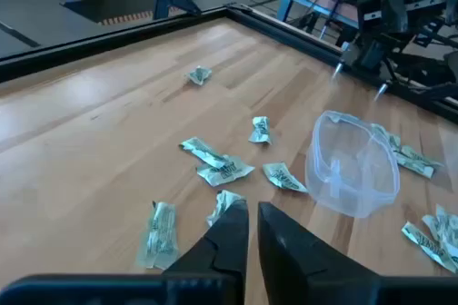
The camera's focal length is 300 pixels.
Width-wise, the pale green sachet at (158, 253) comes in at 2.8 cm.
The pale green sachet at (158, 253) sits 22.6 cm from the camera.
